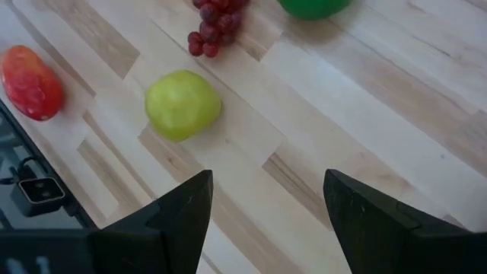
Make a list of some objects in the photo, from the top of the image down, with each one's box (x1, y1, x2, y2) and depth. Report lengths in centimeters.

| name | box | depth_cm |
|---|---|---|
| red grape bunch | [188, 0, 250, 58] | 25.9 |
| green apple | [145, 70, 221, 142] | 24.3 |
| black square device | [11, 177, 65, 217] | 32.8 |

